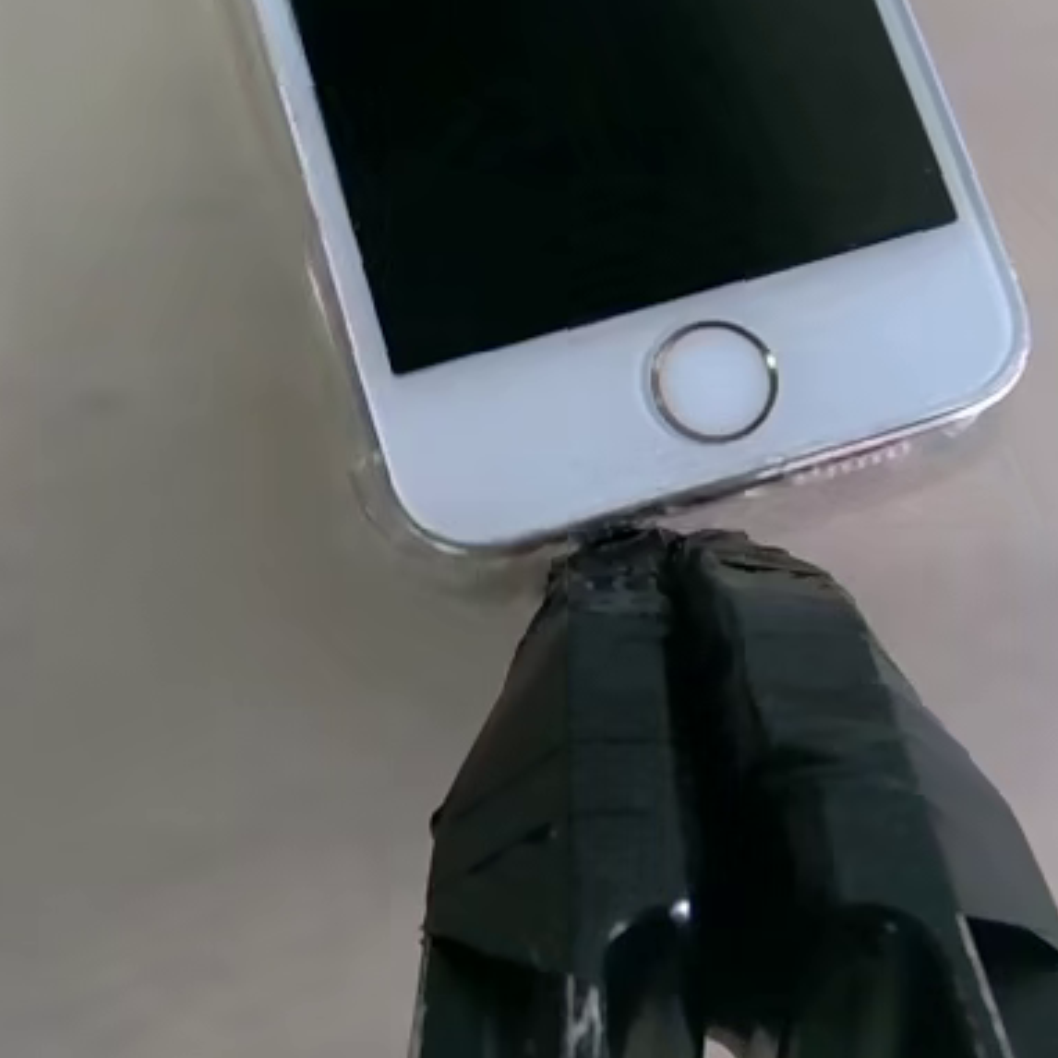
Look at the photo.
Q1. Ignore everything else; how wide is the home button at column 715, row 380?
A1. Approximately 11 mm

